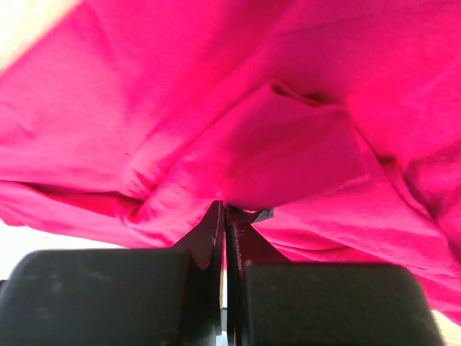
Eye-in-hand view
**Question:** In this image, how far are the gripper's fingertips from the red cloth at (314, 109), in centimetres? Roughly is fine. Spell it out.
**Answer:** seven centimetres

